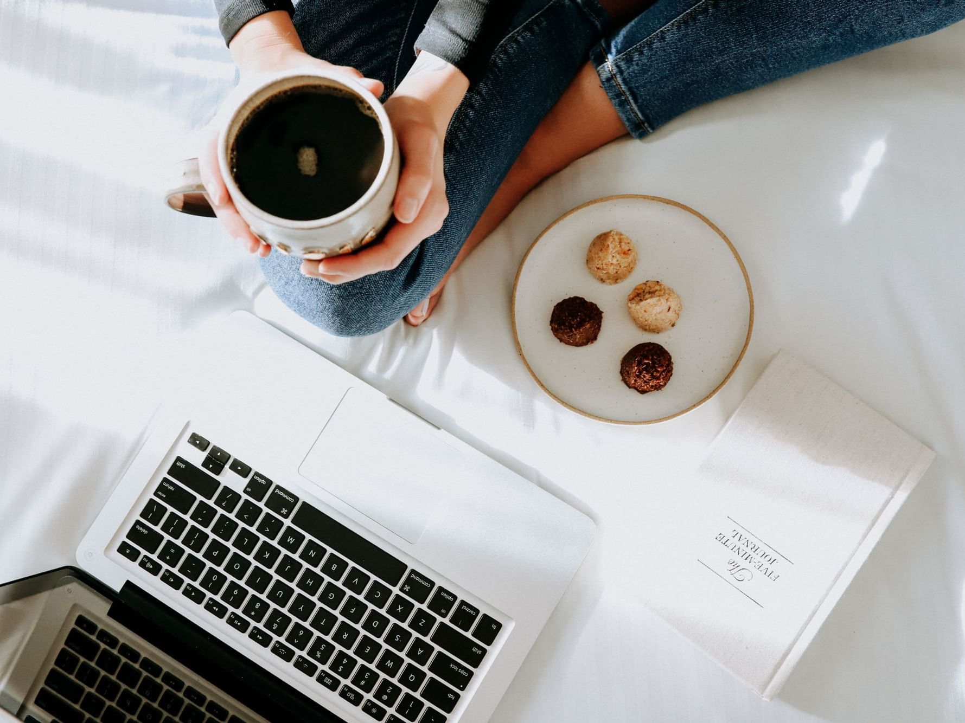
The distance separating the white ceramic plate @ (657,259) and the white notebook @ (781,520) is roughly 22.5 centimetres.
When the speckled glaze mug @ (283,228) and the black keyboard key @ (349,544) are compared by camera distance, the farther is the black keyboard key.
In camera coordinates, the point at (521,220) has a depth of 83.1 centimetres.
